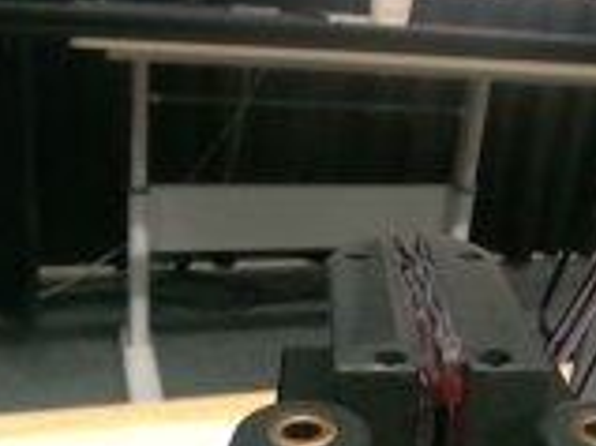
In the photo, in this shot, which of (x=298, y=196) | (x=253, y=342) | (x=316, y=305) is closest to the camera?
(x=298, y=196)

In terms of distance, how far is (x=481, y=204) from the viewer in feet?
7.361

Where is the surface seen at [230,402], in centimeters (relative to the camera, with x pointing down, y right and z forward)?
(11.7, -4.4, 52.3)

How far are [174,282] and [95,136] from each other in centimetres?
43.4

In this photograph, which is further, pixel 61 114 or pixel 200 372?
pixel 61 114

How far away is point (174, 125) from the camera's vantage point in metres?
1.927

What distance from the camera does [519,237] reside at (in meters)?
2.303

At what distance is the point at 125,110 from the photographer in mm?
1692

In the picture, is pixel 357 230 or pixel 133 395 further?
pixel 357 230

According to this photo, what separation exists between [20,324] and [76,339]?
0.491 feet

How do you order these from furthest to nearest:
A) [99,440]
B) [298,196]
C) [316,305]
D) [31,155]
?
[316,305] → [298,196] → [31,155] → [99,440]

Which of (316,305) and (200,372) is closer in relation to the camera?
(200,372)

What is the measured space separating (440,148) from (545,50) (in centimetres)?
86.7

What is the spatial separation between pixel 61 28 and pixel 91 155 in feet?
3.468

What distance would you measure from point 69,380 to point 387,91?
1.001m

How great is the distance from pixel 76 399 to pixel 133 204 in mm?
412

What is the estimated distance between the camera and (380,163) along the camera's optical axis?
2062 millimetres

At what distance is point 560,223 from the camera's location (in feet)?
7.589

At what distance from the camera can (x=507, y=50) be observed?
120.4 cm

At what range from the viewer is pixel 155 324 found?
6.519 feet

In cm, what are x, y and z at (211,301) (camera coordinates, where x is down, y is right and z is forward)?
(20.9, -22.5, 213.9)

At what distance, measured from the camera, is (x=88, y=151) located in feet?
6.744

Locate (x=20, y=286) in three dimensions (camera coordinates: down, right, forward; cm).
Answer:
(13.3, -56.7, 168.4)
